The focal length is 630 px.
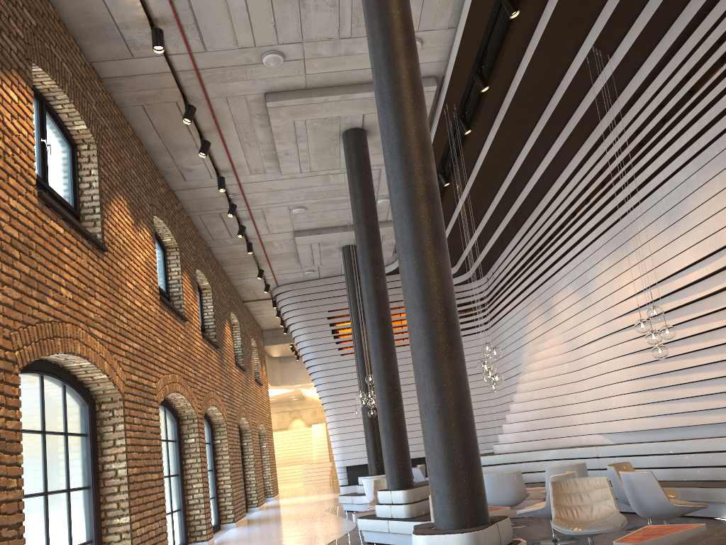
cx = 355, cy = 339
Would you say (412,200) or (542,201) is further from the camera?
(542,201)

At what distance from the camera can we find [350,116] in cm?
901

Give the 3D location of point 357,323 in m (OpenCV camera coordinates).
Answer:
(0.04, -0.37, 14.28)

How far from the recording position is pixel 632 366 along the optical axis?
8.95 meters

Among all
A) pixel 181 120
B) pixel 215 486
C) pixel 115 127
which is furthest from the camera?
pixel 215 486

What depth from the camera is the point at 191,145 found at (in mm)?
9539

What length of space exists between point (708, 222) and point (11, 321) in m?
6.72

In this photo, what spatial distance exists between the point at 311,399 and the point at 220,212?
26.5 m

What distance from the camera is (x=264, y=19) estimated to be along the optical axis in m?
7.01

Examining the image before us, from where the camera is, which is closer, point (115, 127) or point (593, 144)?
point (115, 127)

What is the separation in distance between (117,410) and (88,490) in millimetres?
909

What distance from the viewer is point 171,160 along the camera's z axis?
9895 millimetres

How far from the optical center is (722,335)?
283 inches

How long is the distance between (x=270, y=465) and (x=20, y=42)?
17043 millimetres

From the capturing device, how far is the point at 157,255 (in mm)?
10584

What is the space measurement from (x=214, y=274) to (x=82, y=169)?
715 cm

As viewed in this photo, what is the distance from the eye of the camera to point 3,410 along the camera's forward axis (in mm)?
4546

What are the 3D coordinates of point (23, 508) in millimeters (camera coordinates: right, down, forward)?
(-2477, 1251, 4653)

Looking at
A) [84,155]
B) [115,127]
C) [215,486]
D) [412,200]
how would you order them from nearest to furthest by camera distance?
[412,200] < [84,155] < [115,127] < [215,486]

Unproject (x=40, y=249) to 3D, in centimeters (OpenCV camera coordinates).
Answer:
(-275, -79, 545)

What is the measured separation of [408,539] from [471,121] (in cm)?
631

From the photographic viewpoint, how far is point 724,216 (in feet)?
20.8
